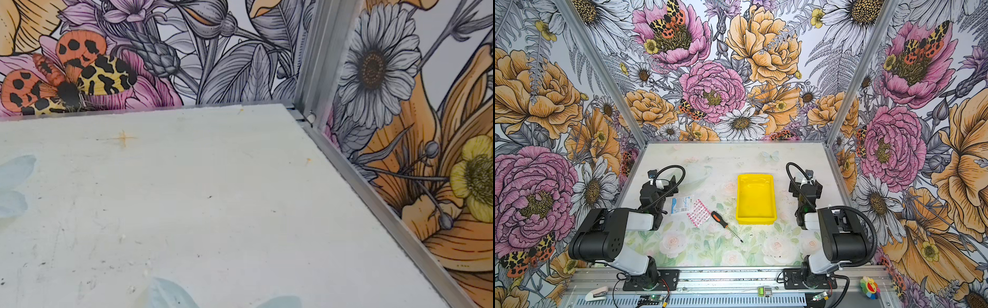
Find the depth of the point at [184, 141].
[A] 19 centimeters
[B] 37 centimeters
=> B
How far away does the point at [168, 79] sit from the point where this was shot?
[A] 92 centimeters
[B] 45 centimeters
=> B
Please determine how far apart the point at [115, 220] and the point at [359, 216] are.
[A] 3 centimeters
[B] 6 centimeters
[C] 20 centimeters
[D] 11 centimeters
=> C
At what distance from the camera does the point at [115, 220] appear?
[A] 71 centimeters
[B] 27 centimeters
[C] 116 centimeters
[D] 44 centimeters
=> B
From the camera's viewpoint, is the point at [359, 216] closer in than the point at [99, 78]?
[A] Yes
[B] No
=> A
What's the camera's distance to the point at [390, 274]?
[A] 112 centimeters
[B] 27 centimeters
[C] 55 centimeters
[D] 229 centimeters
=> B
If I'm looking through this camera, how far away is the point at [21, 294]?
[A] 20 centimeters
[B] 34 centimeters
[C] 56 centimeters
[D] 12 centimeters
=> A
